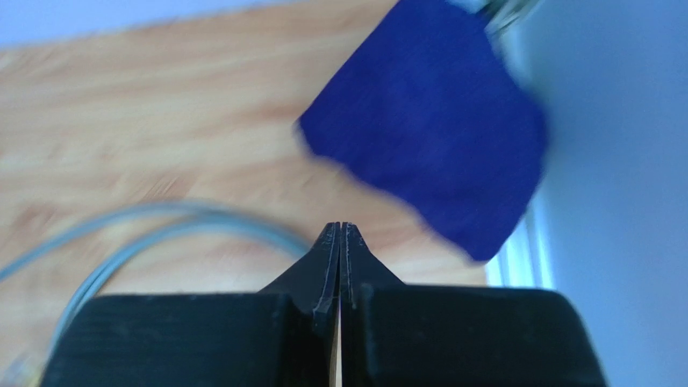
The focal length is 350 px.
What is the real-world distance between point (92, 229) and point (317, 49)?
237 millimetres

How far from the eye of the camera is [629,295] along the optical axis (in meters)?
0.22

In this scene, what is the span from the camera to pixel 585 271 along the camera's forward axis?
252 millimetres

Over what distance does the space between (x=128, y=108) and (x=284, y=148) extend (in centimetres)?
13.6

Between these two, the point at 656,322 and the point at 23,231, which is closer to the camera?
the point at 656,322

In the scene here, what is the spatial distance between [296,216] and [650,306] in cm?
23.8

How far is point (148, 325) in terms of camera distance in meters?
0.03

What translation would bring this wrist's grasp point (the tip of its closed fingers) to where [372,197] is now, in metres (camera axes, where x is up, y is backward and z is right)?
(0.013, -0.120, 0.026)

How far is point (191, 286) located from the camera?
0.28 meters

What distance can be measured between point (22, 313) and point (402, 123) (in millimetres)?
351

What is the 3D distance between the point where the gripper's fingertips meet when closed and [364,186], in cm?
11.7

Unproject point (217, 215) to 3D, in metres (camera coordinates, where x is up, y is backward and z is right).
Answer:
(-0.018, -0.278, -0.098)

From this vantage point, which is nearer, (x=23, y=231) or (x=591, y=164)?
(x=591, y=164)

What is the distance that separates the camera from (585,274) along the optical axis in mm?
253

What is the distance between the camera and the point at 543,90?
274 mm

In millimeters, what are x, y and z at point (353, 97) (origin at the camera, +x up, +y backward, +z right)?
(73, -264, 11)

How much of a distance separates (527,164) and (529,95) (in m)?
0.06

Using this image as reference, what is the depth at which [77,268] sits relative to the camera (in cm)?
28.5

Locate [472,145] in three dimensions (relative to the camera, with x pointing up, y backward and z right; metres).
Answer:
(0.036, -0.264, 0.101)

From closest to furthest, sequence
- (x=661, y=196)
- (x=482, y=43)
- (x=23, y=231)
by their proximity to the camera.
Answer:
(x=661, y=196)
(x=482, y=43)
(x=23, y=231)

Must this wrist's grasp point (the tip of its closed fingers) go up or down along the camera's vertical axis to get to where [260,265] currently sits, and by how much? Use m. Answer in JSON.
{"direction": "down", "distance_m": 0.041}

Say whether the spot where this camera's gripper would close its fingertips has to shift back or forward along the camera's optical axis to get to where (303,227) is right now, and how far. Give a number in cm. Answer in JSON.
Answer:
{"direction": "forward", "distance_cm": 12.4}

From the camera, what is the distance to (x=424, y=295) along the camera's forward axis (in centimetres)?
3.4

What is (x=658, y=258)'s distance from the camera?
201 mm

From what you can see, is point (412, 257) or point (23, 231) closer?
point (412, 257)

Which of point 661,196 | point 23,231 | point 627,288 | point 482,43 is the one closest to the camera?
point 661,196

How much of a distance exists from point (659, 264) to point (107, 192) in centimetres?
39.1
